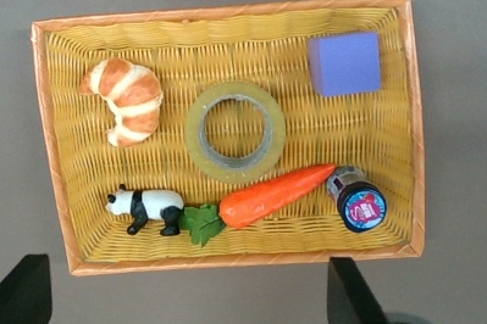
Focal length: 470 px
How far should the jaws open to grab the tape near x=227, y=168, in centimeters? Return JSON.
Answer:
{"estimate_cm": 11.0}
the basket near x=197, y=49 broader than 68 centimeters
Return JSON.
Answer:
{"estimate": false}
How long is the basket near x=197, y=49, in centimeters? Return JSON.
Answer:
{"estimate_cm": 39.3}
